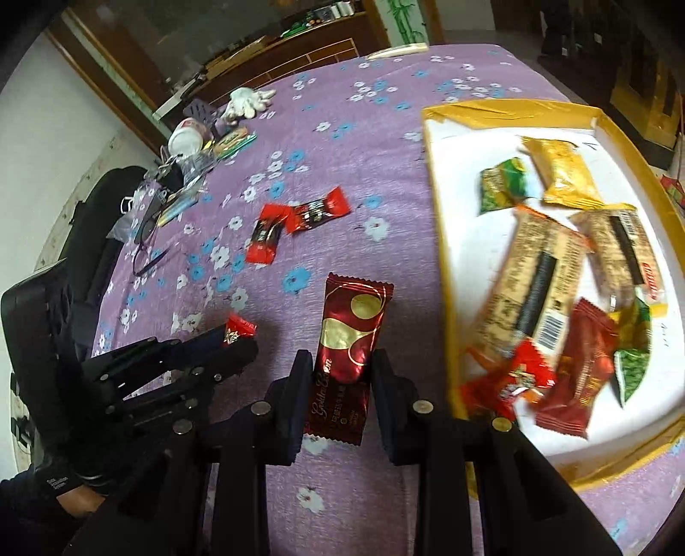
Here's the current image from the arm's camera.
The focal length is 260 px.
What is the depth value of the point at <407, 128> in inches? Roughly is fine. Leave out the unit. 11
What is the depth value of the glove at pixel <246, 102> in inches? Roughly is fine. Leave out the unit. 18
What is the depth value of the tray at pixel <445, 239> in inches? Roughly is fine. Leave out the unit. 8
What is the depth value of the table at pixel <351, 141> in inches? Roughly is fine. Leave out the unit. 12
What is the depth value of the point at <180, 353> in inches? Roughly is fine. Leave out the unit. 6
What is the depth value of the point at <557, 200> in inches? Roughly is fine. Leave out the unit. 6
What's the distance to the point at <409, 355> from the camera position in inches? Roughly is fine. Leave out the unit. 7
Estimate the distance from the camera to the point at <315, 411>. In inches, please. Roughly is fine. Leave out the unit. 4
